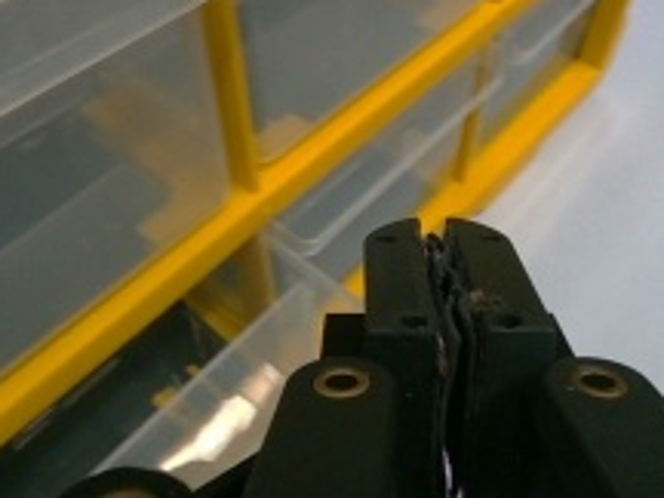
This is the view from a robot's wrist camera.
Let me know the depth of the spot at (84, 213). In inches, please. 5.7
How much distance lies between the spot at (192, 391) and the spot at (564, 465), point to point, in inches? 4.9
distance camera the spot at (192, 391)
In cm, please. 17.3
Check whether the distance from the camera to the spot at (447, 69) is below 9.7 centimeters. No
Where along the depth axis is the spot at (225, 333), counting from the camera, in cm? 26.6
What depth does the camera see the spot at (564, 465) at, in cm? 6.6
